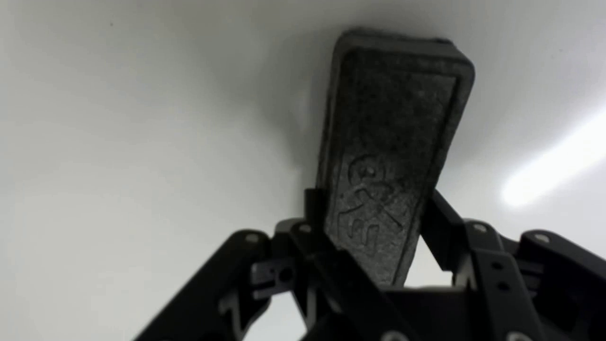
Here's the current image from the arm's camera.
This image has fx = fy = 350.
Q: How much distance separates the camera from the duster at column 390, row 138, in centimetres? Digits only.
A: 13.8
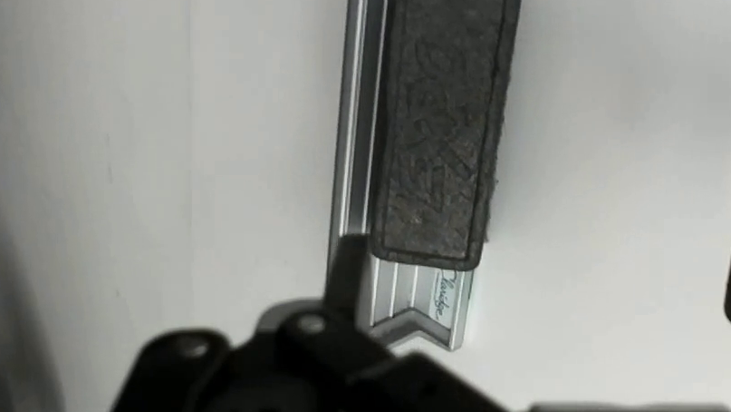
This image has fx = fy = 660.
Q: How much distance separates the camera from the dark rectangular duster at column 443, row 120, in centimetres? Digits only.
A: 27.1
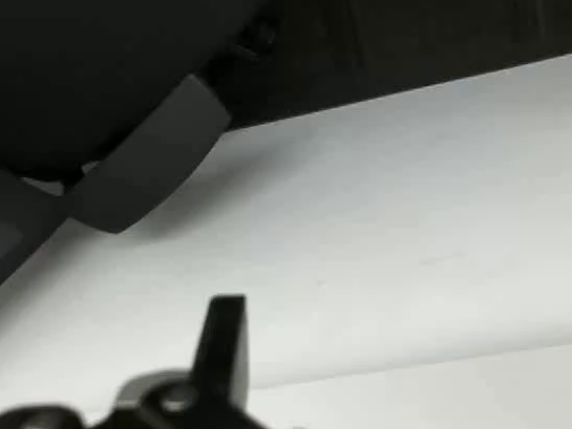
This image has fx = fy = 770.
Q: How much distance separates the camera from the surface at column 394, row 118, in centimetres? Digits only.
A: 131.1
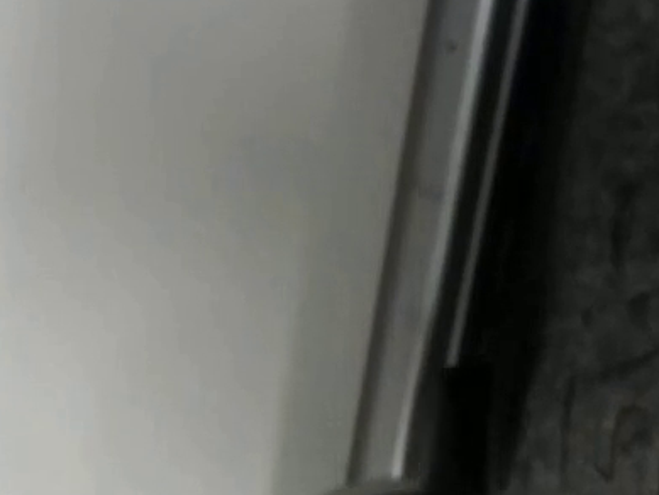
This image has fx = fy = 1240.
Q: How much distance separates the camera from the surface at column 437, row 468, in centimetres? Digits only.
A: 13.3
